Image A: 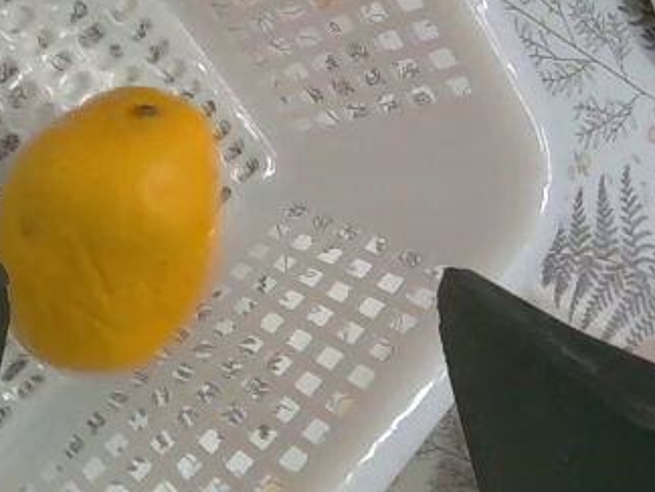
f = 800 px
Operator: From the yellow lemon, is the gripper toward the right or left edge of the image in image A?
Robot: right
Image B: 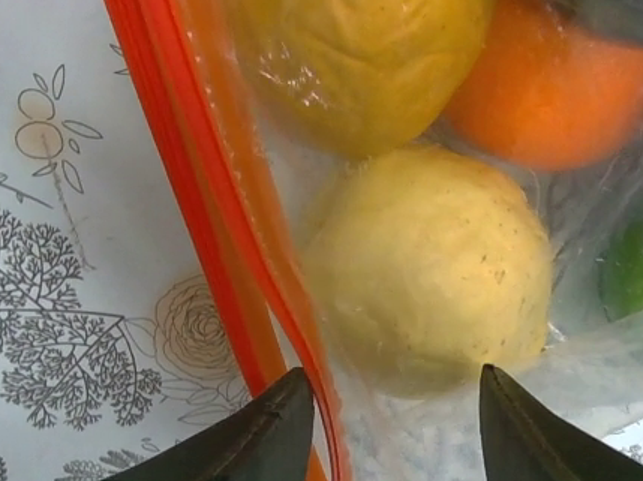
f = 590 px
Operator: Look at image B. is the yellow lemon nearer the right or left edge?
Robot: right
